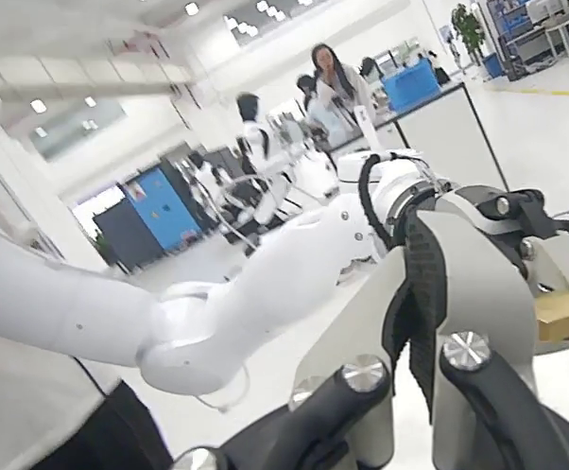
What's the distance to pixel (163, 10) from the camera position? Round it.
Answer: Roughly 634 centimeters from the viewpoint.
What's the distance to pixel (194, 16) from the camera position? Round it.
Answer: Roughly 655 centimeters from the viewpoint.
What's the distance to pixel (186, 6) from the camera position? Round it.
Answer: Roughly 642 centimeters from the viewpoint.
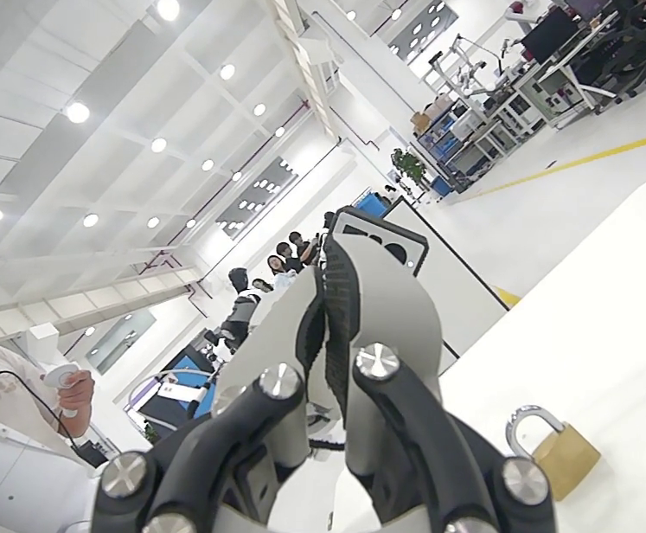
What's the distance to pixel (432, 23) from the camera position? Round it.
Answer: Roughly 653 centimeters from the viewpoint.
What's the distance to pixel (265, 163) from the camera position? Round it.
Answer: Roughly 647 centimeters from the viewpoint.
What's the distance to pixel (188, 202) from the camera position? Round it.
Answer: Roughly 634 centimeters from the viewpoint.
